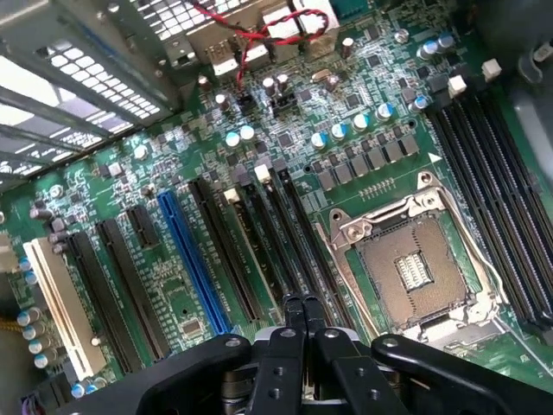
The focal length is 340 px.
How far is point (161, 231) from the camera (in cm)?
20.6
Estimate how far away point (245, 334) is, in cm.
20.3
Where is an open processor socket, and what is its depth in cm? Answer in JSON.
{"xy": [414, 259], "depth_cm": 19.8}
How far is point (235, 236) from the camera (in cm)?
20.3
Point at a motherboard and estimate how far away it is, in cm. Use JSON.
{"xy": [345, 130], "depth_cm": 19.1}
